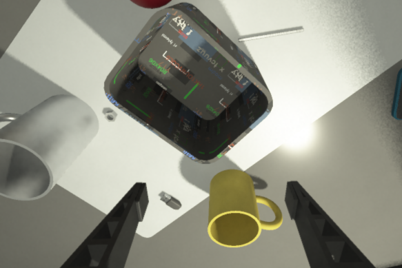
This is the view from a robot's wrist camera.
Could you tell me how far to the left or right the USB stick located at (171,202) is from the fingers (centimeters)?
Should be 7.1 cm to the left.

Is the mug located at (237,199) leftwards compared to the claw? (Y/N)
N

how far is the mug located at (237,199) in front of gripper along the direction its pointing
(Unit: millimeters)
Approx. 127 mm.

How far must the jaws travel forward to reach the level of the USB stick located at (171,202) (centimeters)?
It's 18.0 cm.

